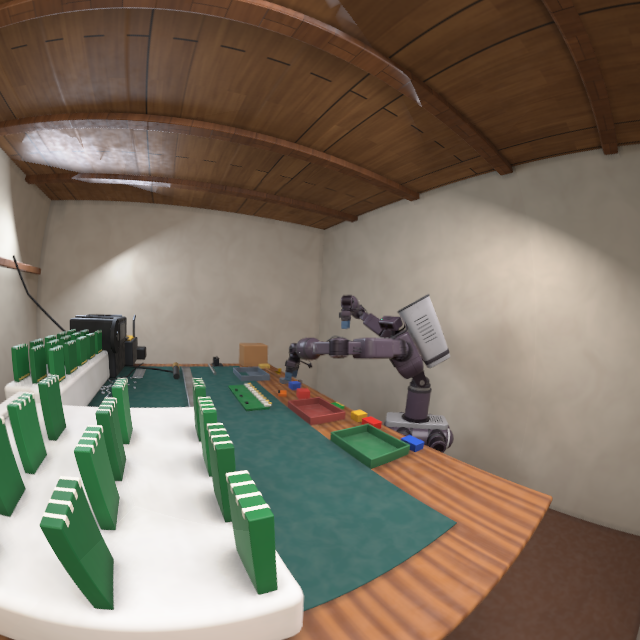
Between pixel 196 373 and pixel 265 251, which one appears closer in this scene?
pixel 196 373

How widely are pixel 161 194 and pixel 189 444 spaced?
291.5 cm

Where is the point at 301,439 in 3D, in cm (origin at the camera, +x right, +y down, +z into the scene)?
(-7.5, 48.7, 104.5)

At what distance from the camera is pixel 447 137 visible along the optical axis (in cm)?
141.2

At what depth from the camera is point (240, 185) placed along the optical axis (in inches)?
95.89

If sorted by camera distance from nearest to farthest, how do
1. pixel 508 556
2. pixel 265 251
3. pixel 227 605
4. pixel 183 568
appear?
pixel 227 605, pixel 183 568, pixel 508 556, pixel 265 251

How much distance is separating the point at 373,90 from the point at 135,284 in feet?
9.961

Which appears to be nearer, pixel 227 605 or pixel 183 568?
pixel 227 605

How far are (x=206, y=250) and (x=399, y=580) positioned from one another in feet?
11.327

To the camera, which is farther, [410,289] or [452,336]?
[410,289]

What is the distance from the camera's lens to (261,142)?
5.262ft

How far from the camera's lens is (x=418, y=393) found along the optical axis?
64.09 inches

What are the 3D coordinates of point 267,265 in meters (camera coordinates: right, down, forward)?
(-0.694, -0.720, 3.534)

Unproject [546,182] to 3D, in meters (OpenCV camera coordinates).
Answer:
(1.610, -0.978, 1.303)

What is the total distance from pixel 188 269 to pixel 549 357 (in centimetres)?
362.8

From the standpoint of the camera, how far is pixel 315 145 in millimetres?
1731

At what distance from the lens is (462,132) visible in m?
1.251

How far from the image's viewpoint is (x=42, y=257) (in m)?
2.003

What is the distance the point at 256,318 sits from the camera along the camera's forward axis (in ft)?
11.489

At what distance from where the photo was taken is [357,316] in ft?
6.834

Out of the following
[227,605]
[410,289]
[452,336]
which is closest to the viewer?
[227,605]

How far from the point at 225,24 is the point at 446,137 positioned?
1.479 meters

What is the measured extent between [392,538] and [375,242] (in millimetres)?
2878
